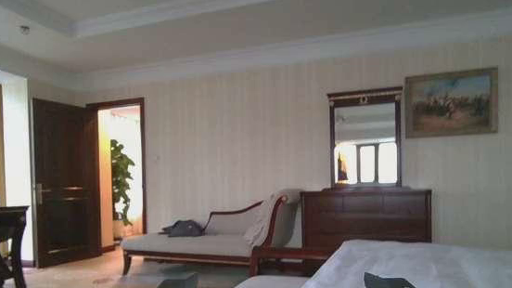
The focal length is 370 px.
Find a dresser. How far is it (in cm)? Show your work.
Location: (383, 214)
Opposite edges: (302, 219), (430, 215)
Span in pixels = √((430 − 302)² + (219 − 215)²) = 128 px
Actual span ≈ 113.2 cm
Depth = focal length × actual span / span in pixels = 370 × 113.2 / 128 = 327.2 cm
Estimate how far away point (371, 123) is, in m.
3.696
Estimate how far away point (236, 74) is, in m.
4.189
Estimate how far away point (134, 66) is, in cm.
458.7
